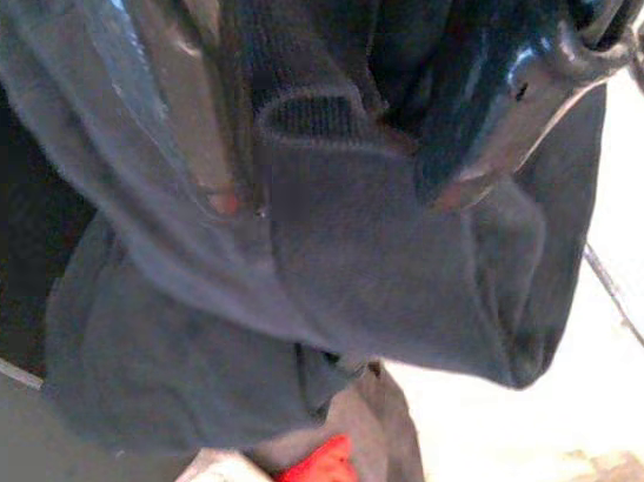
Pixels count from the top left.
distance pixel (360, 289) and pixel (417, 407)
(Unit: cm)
101.6 cm.
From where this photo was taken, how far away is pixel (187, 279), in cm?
15.3 cm.
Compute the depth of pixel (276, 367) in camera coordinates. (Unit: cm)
22.5 cm.
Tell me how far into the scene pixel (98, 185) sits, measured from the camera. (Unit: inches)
5.7 in.
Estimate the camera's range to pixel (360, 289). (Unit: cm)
14.4 cm.
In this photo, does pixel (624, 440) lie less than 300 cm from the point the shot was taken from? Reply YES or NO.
YES.
